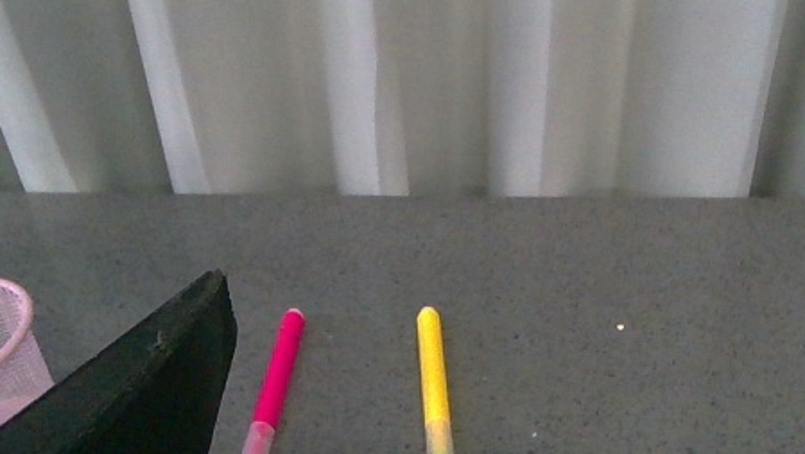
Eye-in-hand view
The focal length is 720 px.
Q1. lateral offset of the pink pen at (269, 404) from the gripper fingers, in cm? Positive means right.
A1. -12.3

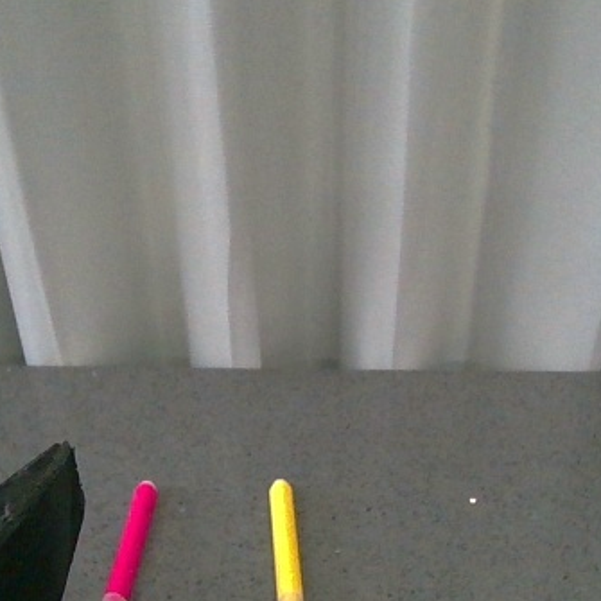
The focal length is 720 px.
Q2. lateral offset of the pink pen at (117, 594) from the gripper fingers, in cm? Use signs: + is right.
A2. -12.0

